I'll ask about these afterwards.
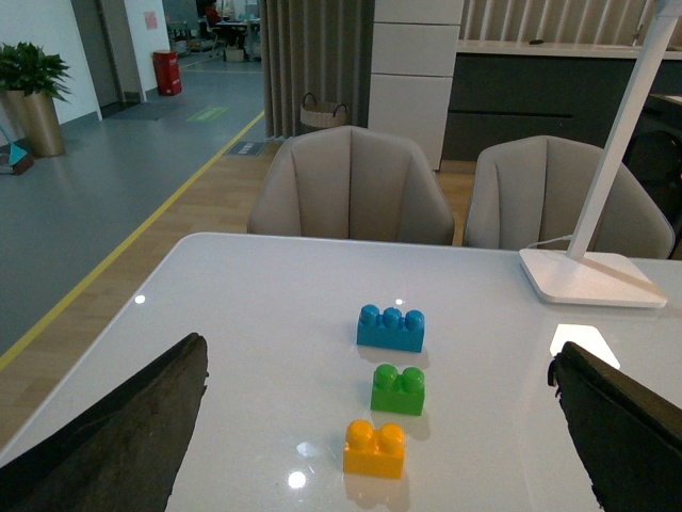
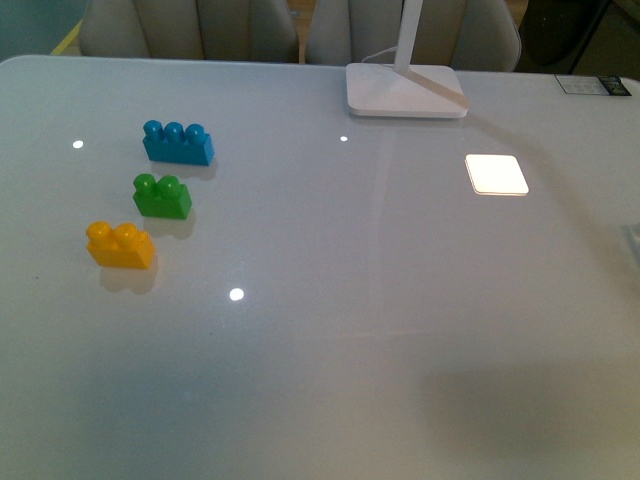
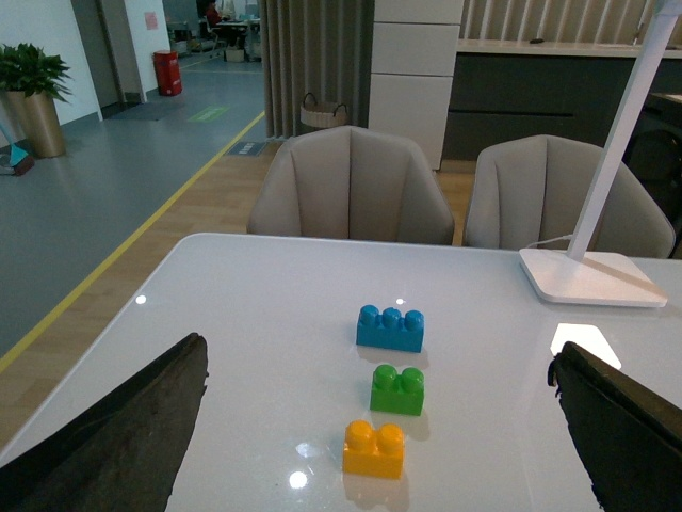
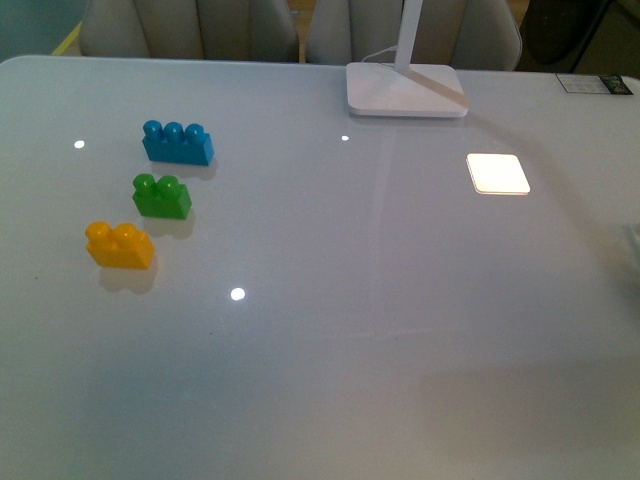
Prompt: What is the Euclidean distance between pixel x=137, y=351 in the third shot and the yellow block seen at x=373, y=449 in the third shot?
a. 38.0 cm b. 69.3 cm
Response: a.

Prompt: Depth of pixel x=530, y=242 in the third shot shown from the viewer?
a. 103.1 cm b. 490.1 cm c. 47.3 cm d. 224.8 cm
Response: a.

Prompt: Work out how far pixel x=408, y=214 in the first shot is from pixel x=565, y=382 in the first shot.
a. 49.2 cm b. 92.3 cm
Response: b.

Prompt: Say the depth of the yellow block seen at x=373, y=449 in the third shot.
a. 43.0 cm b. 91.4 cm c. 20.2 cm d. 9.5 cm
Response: a.

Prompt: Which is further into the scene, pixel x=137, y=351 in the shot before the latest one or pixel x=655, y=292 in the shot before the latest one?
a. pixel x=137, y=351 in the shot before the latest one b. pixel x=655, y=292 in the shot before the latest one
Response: b.

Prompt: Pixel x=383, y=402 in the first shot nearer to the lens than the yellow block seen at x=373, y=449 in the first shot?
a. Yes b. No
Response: b.

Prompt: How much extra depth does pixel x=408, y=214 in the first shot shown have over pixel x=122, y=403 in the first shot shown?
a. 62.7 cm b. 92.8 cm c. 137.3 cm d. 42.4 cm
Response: b.

